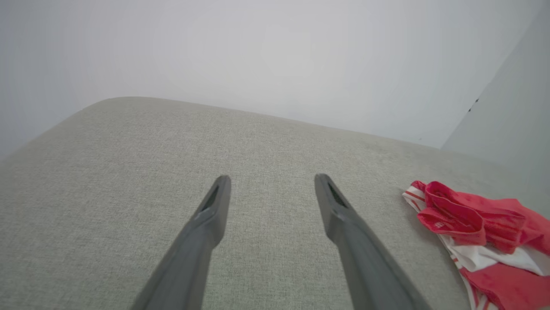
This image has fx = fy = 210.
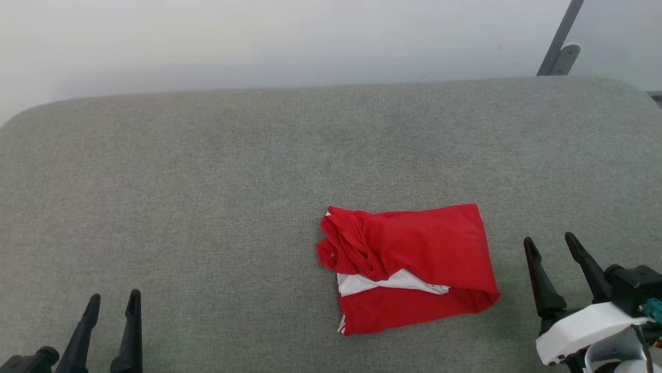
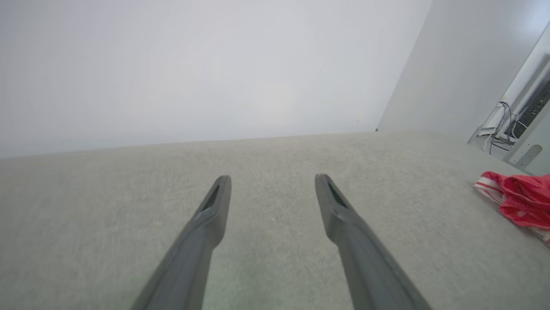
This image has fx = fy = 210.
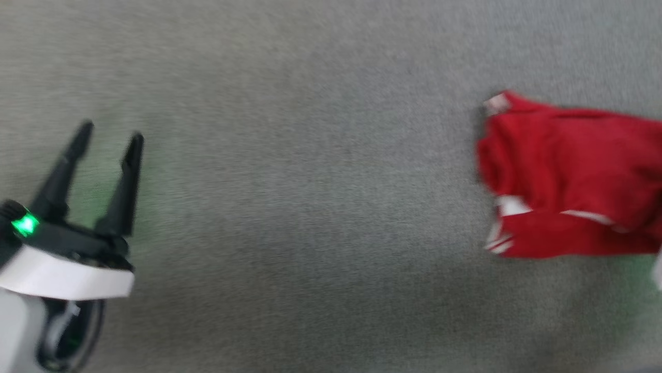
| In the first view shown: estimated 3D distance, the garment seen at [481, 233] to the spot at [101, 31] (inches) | 31.5 |
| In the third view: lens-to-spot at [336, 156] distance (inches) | 13.0 |
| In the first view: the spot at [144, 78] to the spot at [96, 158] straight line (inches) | 15.2 |
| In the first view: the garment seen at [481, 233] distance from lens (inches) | 8.2 |
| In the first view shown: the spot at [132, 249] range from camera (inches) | 7.3 |
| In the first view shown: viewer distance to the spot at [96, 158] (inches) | 10.8 |
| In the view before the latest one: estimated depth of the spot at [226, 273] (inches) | 6.2 |
